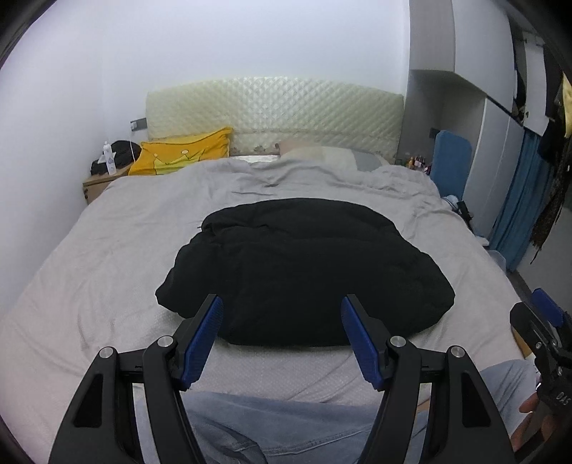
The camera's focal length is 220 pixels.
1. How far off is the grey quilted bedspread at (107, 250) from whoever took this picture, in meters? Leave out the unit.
0.535
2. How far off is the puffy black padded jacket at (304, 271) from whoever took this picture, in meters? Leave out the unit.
0.346
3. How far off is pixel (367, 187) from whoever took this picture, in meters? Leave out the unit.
0.897
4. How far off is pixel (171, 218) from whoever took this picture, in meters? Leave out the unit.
0.668
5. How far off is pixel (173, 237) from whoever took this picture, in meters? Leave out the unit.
0.594
